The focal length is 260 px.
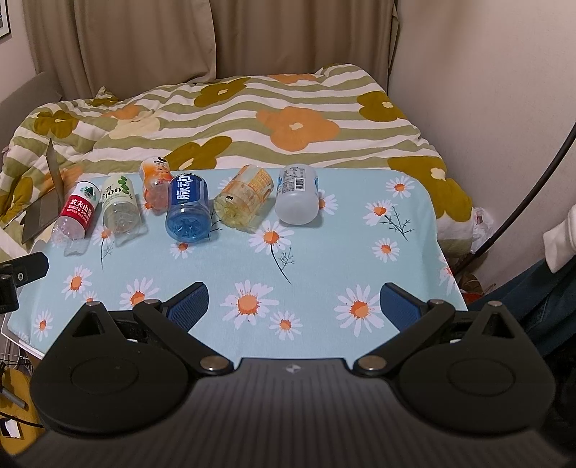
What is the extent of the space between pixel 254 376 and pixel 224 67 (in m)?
1.527

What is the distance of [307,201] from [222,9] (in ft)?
4.220

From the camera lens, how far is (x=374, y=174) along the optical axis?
460mm

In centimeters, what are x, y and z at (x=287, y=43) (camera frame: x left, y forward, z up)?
(1.7, 124.4, 97.4)

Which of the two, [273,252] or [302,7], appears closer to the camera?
[273,252]

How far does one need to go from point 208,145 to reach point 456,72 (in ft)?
3.034

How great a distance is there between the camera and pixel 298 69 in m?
1.366

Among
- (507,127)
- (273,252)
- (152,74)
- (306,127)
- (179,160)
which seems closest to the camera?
(273,252)

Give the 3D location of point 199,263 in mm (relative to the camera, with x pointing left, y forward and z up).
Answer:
(122, 342, -56)

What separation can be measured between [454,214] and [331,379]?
577mm

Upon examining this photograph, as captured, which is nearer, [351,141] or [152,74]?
[351,141]

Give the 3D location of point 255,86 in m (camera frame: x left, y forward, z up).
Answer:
(0.154, 1.052, 0.583)

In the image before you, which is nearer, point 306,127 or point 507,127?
point 507,127

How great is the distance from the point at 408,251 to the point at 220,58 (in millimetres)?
1361

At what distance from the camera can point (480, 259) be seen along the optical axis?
730 mm

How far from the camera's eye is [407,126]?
856 millimetres

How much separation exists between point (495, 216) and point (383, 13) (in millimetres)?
1122

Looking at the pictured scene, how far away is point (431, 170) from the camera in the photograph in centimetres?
56.2

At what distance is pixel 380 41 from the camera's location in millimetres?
1149

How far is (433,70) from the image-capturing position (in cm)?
87.0

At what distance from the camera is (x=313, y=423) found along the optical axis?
39 mm

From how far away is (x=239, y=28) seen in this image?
1.153 metres

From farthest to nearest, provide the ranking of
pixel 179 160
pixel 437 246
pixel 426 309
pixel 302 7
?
pixel 302 7 > pixel 179 160 > pixel 437 246 > pixel 426 309
